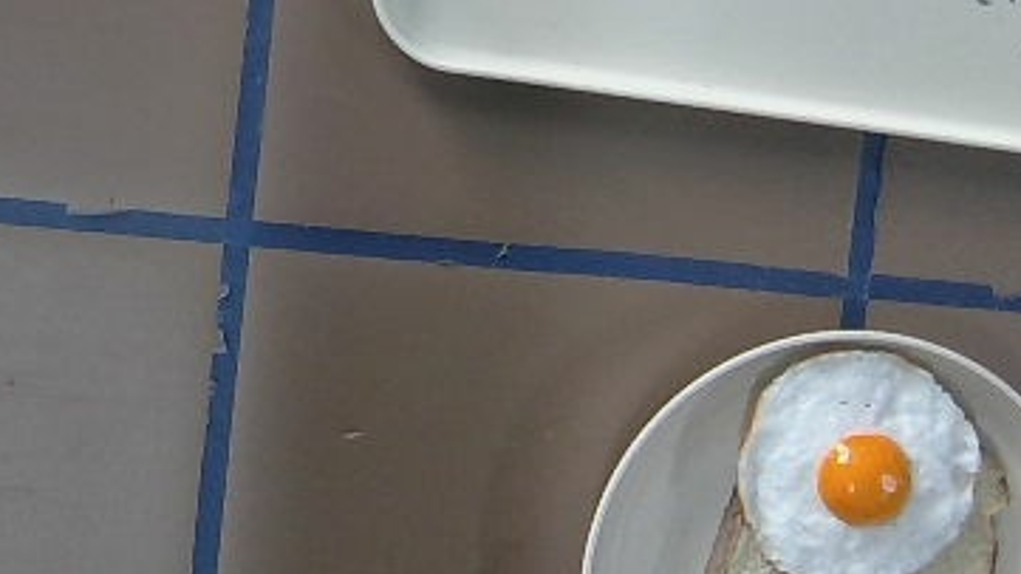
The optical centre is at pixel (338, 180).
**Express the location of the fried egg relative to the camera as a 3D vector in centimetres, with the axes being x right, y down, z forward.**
19.1, 9.9, 48.0

